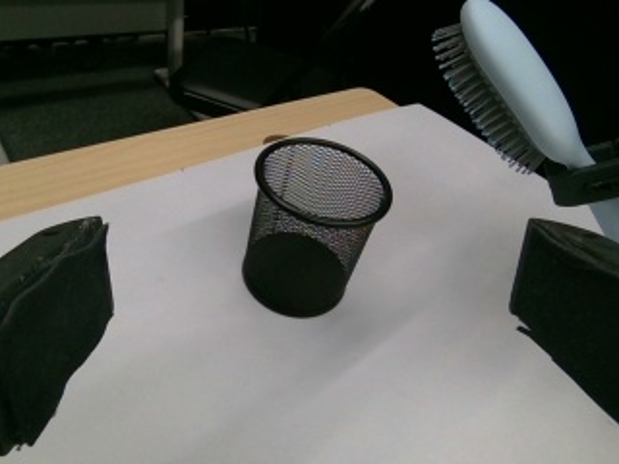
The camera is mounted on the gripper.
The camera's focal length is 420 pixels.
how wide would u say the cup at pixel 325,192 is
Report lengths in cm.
7

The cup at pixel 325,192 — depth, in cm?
32

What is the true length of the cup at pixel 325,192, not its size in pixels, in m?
0.13

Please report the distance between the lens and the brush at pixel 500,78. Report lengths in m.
0.24

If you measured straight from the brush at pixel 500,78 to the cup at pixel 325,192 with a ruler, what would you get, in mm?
135

